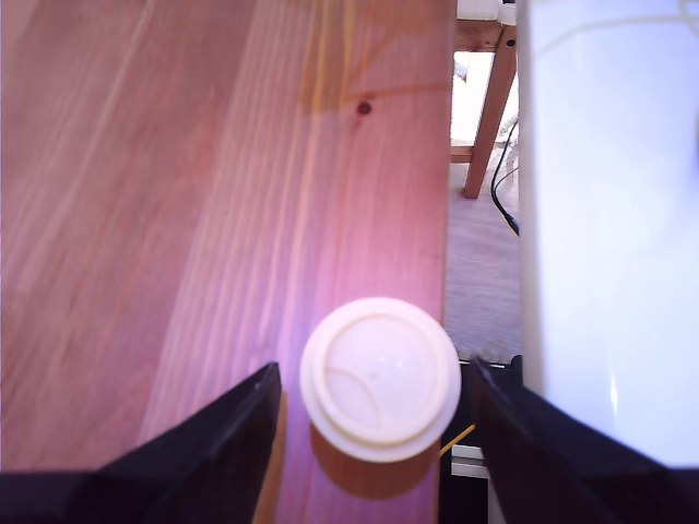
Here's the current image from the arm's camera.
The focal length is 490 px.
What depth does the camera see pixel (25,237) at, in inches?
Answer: 6.5 in.
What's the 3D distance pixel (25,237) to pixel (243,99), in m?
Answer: 0.090 m.
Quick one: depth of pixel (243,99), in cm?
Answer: 19.0 cm.
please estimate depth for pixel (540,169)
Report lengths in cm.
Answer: 16.9 cm.
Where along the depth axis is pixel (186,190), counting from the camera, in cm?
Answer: 17.4 cm.
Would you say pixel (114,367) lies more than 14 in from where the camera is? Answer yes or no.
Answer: No.
